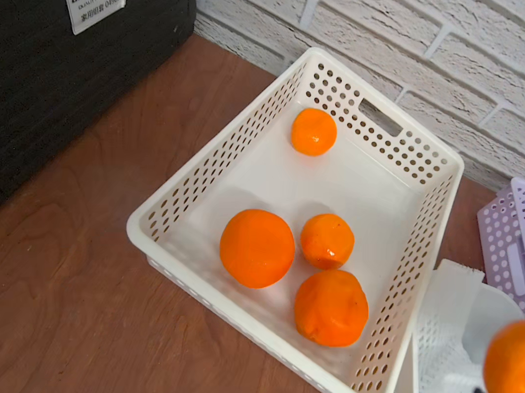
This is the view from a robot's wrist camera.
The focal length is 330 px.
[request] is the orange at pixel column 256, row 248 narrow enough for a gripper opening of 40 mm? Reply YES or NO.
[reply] NO
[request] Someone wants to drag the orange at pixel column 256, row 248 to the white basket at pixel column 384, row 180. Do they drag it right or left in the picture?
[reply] right
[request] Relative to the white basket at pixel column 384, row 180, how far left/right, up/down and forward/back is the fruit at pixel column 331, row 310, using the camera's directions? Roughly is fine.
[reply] 93 mm left, then 131 mm down, then 187 mm back
